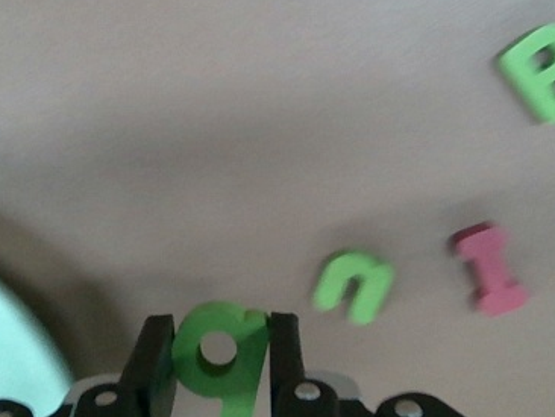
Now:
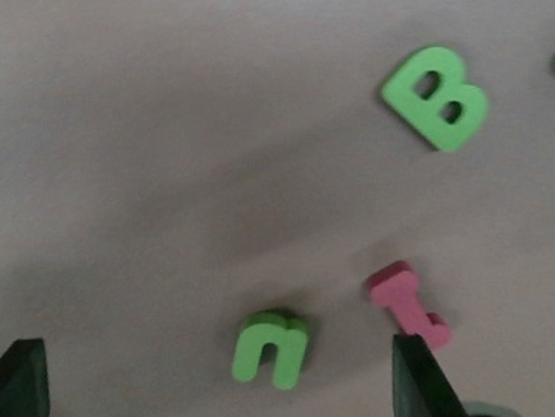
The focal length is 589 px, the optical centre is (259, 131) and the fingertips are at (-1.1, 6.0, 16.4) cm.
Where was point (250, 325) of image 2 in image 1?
[339, 257]
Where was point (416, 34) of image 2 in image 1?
[540, 12]
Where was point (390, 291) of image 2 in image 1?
[475, 248]
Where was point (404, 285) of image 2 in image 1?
[489, 244]
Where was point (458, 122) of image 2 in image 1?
out of view
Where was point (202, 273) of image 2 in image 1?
[303, 201]
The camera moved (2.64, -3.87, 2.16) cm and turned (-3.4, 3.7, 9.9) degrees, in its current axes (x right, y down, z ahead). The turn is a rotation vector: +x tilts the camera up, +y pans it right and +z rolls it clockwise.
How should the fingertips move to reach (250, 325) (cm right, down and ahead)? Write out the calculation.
In image 1: (339, 257)
Lens distortion: small
Corrected for the turn = (339, 257) rotated by (3.4, -3.7, -9.9) degrees = (317, 208)
Shift in y = 208 - 325 = -117 px
Pixels from centre = 208 - 131 = 77 px
Depth = (focal length × move down - pixels from centre × move ahead) / shift = (589 × (-3.87) - 77 × 2.16) / (-117) = (-2279.43 - 166.32) / (-117) = -2445.75 / (-117) = 20.9 cm
Right of the camera = (x - centre x) × depth / focal length = (250 - 259) × 20.9 / 589 = -0.3 cm
Down from the camera = (y - centre y) × depth / focal length = (325 - 131) × 20.9 / 589 = 6.9 cm
Offset = (right, down, depth) - fingertips = (-0.3, 6.9, 20.9) - (-1.1, 6.0, 16.4) = (0.8, 0.9, 4.5) cm
Between the fingers? no
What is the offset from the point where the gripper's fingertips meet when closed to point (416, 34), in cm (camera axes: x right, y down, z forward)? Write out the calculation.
In image 1: (540, 12)
Lens distortion: small
Corrected for the turn = (540, 12) rotated by (3.4, -3.7, -9.9) degrees = (472, -64)
Shift in y = -64 - 34 = -98 px
Pixels from centre = -64 - 131 = -195 px
Depth = (focal length × move down - pixels from centre × move ahead) / shift = (589 × (-3.87) - (-195) × 2.16) / (-98) = (-2279.43 - (-421.2)) / (-98) = -1858.23 / (-98) = 19.0 cm
Right of the camera = (x - centre x) × depth / focal length = (416 - 259) × 19.0 / 589 = 5.1 cm
Down from the camera = (y - centre y) × depth / focal length = (34 - 131) × 19.0 / 589 = -3.1 cm
Offset = (right, down, depth) - fingertips = (5.1, -3.1, 19.0) - (-1.1, 6.0, 16.4) = (6.2, -9.1, 2.6) cm
Between the fingers? no
